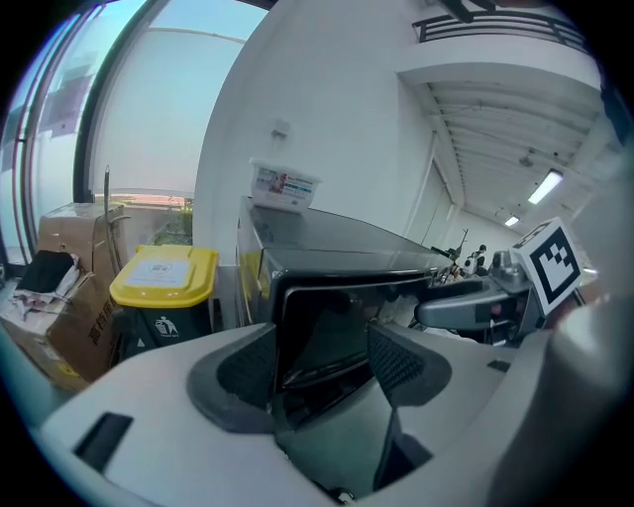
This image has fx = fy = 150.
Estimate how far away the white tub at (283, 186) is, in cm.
32.1
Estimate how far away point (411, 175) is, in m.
1.531
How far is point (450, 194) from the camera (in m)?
3.174
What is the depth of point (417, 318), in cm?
13.7
